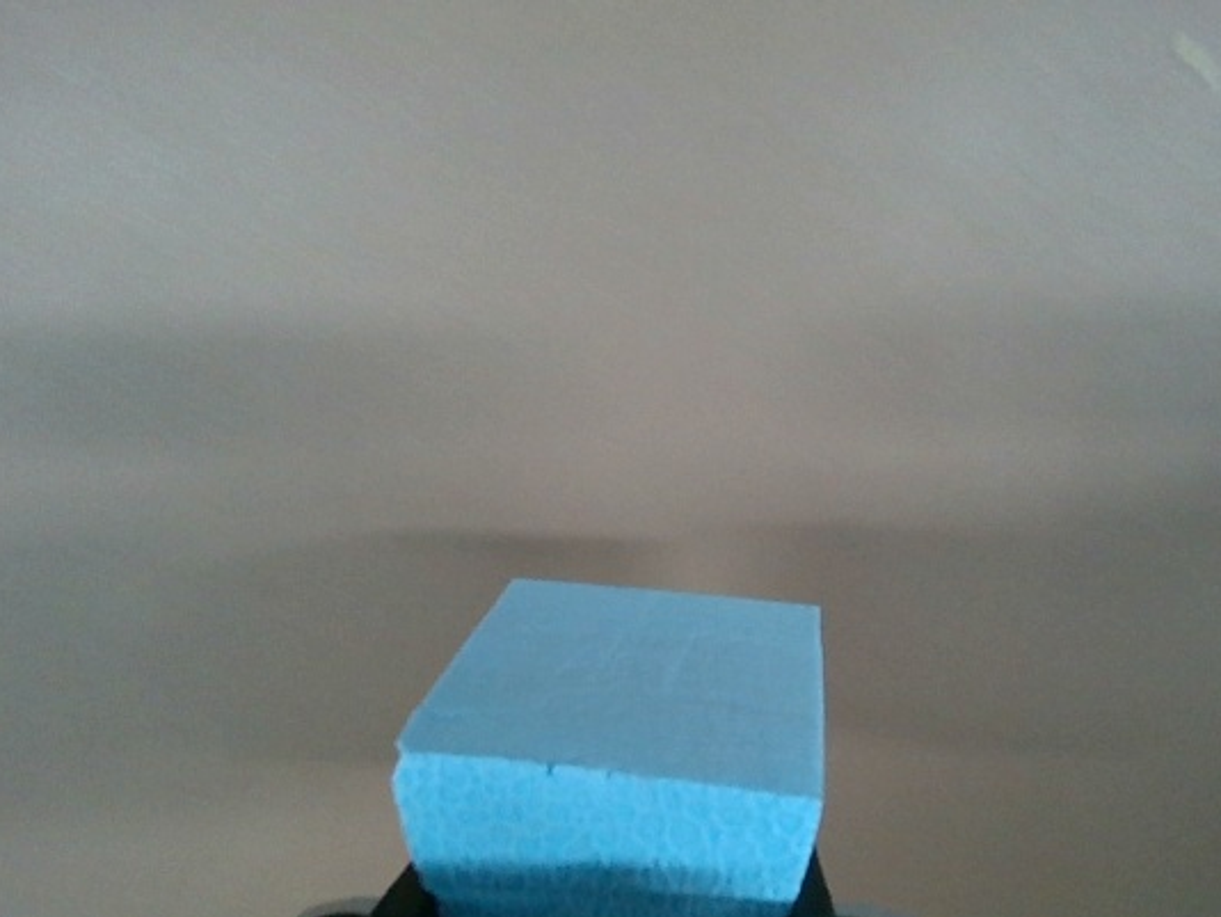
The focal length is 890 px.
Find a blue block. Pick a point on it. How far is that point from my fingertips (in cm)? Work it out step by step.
Where the fingertips would meet: pixel (623, 893), depth ~ 16.4 cm
Blue block: pixel (609, 783), depth ~ 12.0 cm
Ahead = object depth - fingertip depth = 12.0 - 16.4 = -4.4 cm
Right of the fingertips ~ 0.1 cm
Down from the fingertips ~ -3.2 cm
Total distance = sqrt(ahead**2 + right**2 + down**2) = sqrt((-4.4)**2 + 0.1**2 + (-3.2)**2) = 5.4 cm
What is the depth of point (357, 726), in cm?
25.5
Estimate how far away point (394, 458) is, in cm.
23.1
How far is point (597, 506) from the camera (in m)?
0.23
